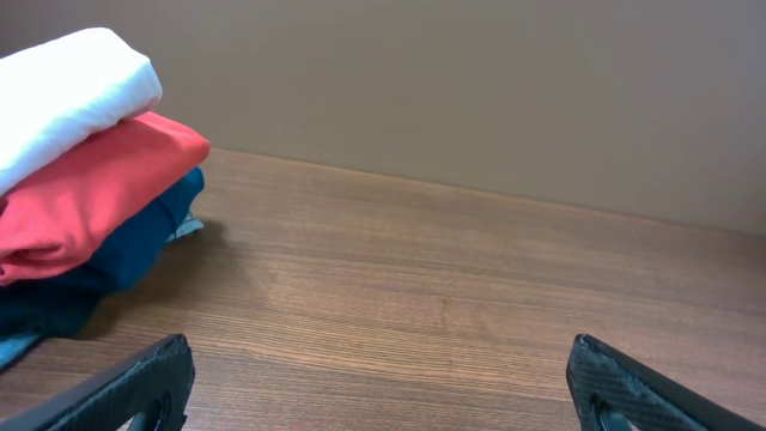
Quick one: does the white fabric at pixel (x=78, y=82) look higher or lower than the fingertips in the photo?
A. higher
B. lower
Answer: A
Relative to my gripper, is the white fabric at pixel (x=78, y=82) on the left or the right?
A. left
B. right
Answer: A
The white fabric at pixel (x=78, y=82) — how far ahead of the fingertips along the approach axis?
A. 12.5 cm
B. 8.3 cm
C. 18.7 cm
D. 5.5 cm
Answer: C
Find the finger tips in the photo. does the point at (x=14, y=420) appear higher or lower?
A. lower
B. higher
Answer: A
